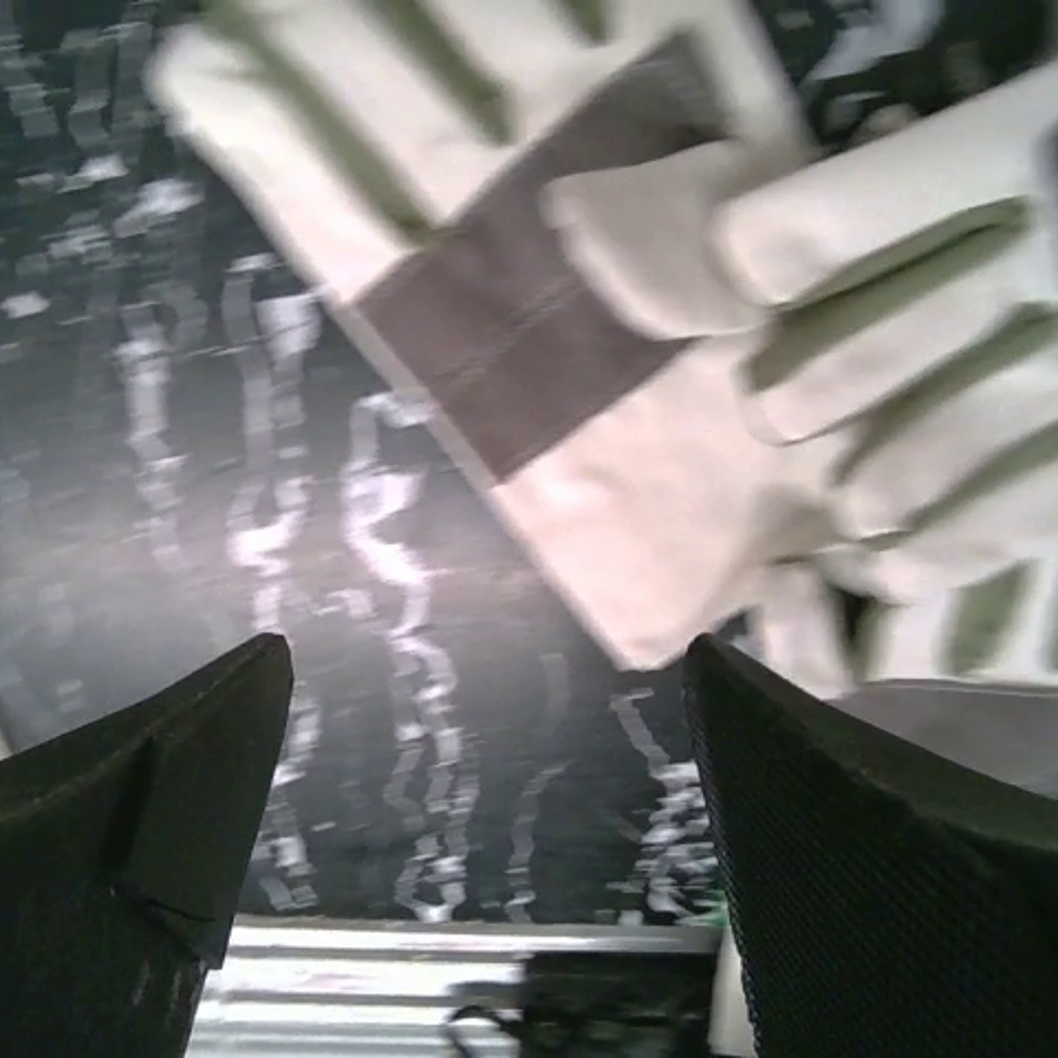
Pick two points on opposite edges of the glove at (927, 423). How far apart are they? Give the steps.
True size: about 13.0 cm
Opposite edges: (854, 150), (971, 582)
Size in pixels = sqrt((971 - 854)^2 + (582 - 150)^2) = 448 px
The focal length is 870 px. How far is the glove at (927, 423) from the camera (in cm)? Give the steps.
Depth = focal length * true size / size in pixels = 870 * 13.0 / 448 = 25.2 cm
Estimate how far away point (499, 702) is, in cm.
32.3
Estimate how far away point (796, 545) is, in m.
0.284
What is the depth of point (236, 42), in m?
0.223
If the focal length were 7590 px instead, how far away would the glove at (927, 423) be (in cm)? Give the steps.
Depth = focal length * true size / size in pixels = 7590 * 13.0 / 448 = 220.2 cm
